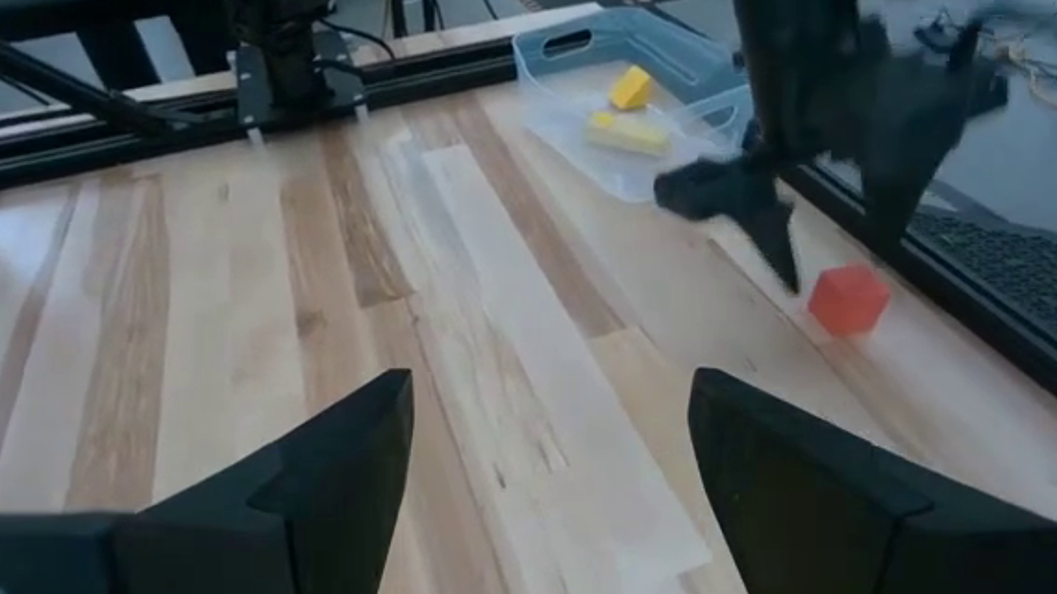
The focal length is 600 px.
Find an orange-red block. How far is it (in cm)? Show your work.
Position in the image: (850, 297)
Edges: (822, 272), (875, 325)
Size in pixels = √((875 - 822)² + (325 - 272)²) = 75 px
True size ≈ 4.6 cm
Depth = focal length × true size / size in pixels = 600 × 4.6 / 75 = 36.8 cm
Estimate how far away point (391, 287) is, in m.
0.436
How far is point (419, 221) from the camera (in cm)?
49.3
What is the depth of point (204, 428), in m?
0.355
